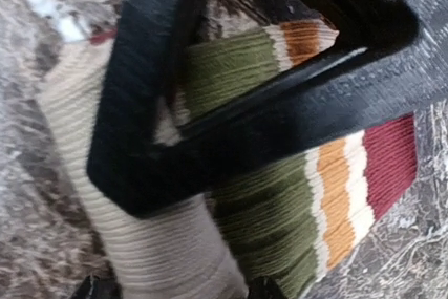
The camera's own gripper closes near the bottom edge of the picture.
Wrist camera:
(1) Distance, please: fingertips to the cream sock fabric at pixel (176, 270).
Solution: 0.005 m
